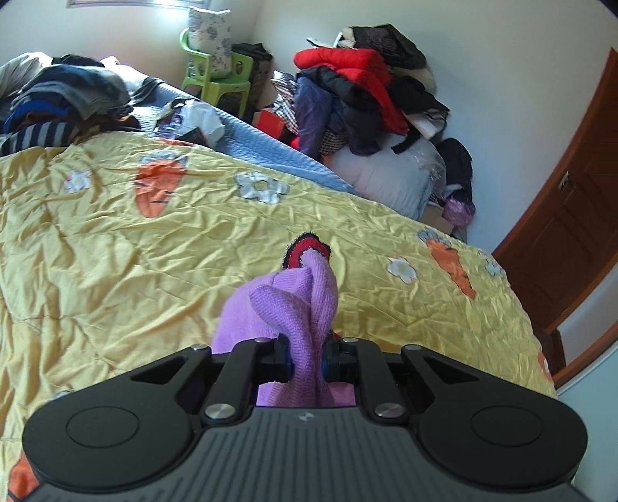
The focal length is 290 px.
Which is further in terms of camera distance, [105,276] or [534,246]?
[534,246]

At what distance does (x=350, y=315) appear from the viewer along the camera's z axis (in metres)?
0.36

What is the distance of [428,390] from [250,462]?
4.8 cm

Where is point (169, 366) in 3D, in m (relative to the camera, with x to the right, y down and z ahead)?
(-0.041, 0.033, 0.076)

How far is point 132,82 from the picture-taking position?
2.547 ft

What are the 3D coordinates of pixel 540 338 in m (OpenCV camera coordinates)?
(1.754, 0.600, 1.559)

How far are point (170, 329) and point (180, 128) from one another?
0.52 m

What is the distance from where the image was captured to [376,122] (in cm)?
125.3

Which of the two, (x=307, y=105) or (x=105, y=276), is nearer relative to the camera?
(x=105, y=276)

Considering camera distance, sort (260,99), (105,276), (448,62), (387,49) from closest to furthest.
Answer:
(105,276), (387,49), (448,62), (260,99)

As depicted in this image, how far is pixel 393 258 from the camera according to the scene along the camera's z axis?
0.49m

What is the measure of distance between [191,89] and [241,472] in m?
2.03

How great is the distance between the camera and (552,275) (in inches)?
59.24

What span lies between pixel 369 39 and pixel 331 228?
4.225 ft

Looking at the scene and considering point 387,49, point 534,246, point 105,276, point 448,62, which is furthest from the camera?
point 534,246

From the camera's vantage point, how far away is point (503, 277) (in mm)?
602

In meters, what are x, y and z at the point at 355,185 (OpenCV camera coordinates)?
(0.259, -0.370, 1.444)

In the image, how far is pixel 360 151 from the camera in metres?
1.35

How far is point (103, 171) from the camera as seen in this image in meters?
0.39

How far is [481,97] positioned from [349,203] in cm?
157.0

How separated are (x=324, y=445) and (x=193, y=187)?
1.489 ft

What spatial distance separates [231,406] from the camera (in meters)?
0.06

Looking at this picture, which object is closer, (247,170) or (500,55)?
(247,170)
